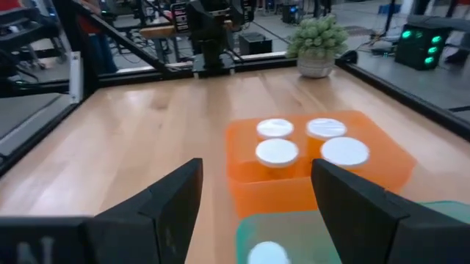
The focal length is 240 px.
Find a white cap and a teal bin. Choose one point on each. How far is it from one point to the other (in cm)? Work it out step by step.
White cap: at (276, 150), depth ≈ 25.6 cm
Teal bin: at (294, 229), depth ≈ 17.9 cm
Gap across the image ≈ 5.4 cm
Depth gap = 25.6 - 17.9 = 7.7 cm
Straight-line distance = sqrt(gap across the image^2 + depth gap^2) = sqrt(5.4^2 + 7.7^2) = 9.4 cm
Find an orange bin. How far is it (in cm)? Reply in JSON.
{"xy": [265, 195], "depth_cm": 22.3}
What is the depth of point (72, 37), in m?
0.58
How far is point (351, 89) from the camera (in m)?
0.57
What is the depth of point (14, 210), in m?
0.28
